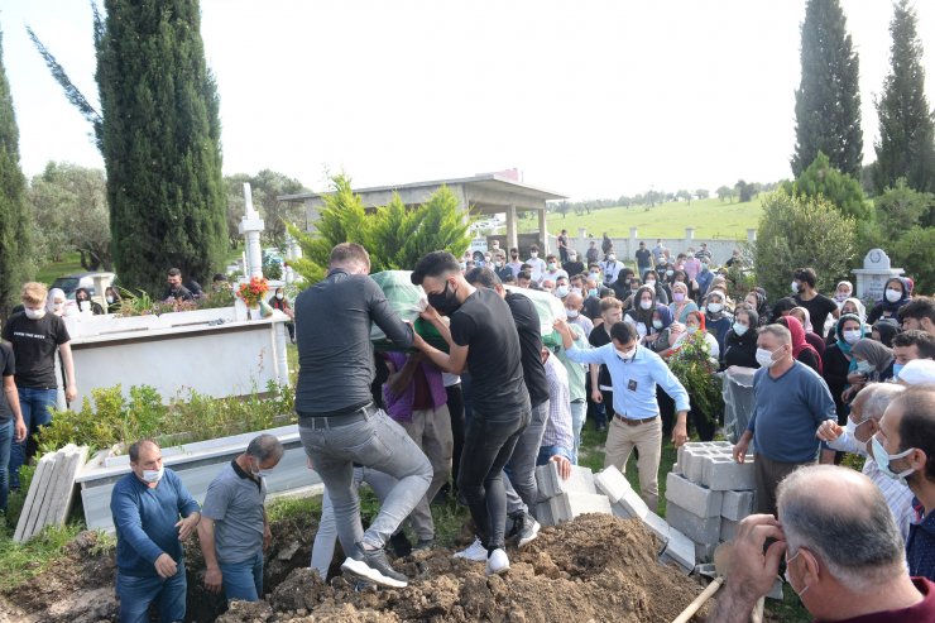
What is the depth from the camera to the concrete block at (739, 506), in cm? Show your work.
Edge pixels: (721, 506), (753, 506)
Actual size across the view ≈ 23.3 cm
Size in pixels = 753 - 721 = 32 px
Focal length ≈ 660 px
Depth = focal length × actual size / size in pixels = 660 × 23.3 / 32 = 480.6 cm
